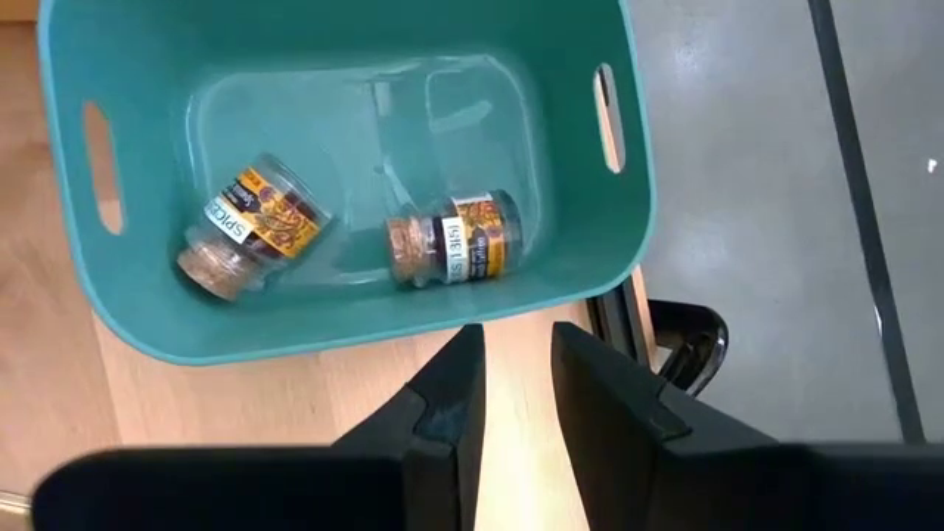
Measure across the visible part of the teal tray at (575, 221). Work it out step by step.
True size ≈ 20.7 cm
Edges: (61, 182), (654, 182)
Apparent size = 654 - 61 = 593 px
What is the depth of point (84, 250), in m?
0.151
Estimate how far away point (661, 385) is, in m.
0.075
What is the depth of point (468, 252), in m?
0.215
